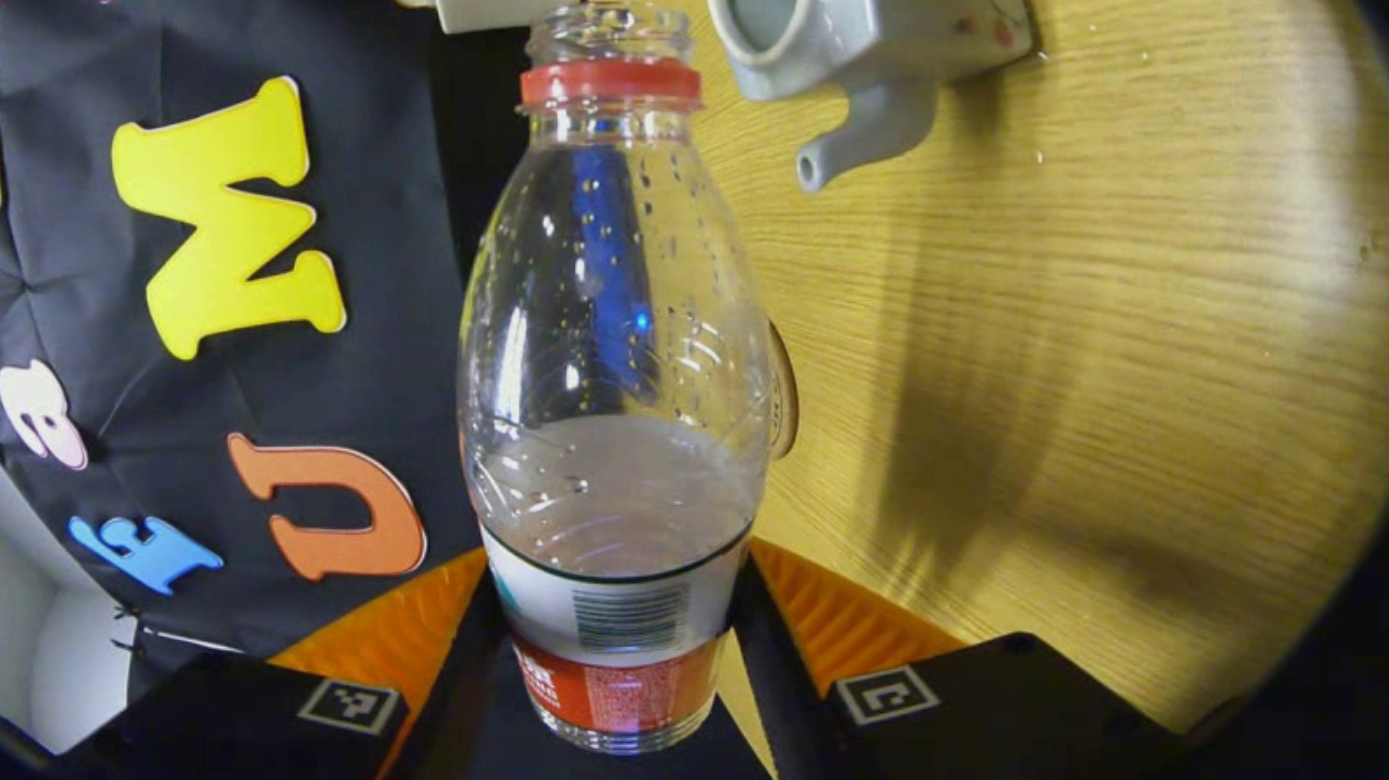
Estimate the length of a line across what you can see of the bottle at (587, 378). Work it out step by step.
Real size ≈ 5.3 cm
Edges: (458, 378), (767, 378)
Apparent size = 767 - 458 = 309 px
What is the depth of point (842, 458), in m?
0.233
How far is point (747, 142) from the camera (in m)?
0.265
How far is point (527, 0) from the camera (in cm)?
39.9
